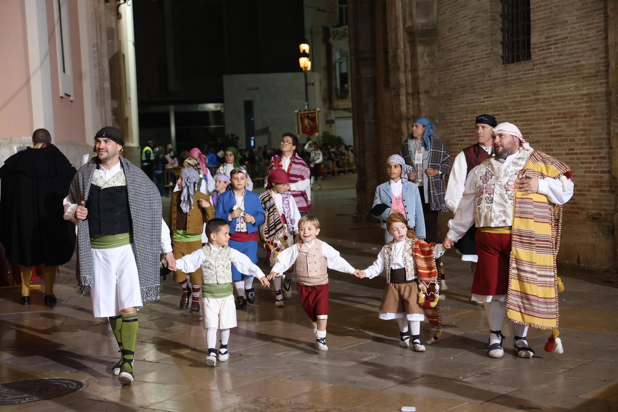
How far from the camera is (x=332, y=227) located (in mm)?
17266

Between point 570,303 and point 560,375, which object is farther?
point 570,303

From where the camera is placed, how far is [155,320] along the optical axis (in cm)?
856

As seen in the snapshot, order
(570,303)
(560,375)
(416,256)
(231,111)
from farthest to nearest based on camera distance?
(231,111)
(570,303)
(416,256)
(560,375)

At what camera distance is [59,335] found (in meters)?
8.04

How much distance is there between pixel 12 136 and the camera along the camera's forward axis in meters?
12.6

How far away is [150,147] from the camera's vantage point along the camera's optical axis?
107 feet

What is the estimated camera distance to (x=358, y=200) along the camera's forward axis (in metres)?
18.4

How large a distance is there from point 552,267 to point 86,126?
521 inches

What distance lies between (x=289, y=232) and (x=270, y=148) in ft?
104

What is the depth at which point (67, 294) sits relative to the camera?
34.3ft

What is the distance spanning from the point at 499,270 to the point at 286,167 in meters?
4.37

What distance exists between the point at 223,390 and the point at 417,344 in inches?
73.4

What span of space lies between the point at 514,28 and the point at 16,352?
8.79 metres

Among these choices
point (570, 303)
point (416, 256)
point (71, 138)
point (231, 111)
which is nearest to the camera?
point (416, 256)

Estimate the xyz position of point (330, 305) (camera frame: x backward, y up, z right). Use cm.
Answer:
(-897, -117, 26)

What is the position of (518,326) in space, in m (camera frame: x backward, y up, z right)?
(-6.46, -1.02, 1.77)

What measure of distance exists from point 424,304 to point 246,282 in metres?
2.98

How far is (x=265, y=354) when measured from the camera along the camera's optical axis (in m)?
6.89

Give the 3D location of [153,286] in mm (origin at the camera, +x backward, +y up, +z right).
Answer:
(-6227, -658, -1270)

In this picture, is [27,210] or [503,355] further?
[27,210]

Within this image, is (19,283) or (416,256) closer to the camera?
(416,256)

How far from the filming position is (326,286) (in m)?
7.01
